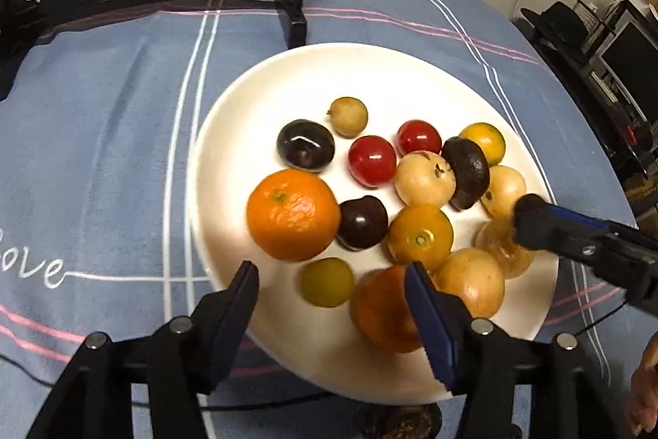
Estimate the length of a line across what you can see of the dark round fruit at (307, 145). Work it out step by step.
Actual size: about 3.5 cm
Opposite edges: (278, 136), (334, 153)
Apparent size = sqrt((334 - 278)^2 + (153 - 136)^2) = 59 px
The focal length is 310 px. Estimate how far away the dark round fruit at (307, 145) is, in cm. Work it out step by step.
Distance = focal length * actual size / apparent size = 310 * 3.5 / 59 = 18.4 cm
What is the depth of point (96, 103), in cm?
18.6
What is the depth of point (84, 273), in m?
0.132
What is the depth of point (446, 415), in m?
0.137
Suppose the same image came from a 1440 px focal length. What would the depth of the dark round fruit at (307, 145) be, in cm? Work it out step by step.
Distance = focal length * actual size / apparent size = 1440 * 3.5 / 59 = 85.4 cm
